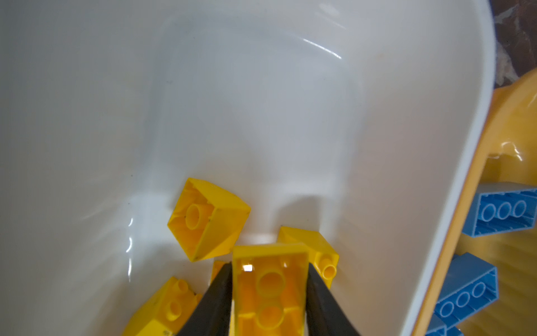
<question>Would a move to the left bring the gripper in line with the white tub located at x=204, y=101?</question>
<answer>yep</answer>
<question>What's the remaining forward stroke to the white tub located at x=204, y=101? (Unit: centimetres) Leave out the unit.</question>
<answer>5.8</answer>
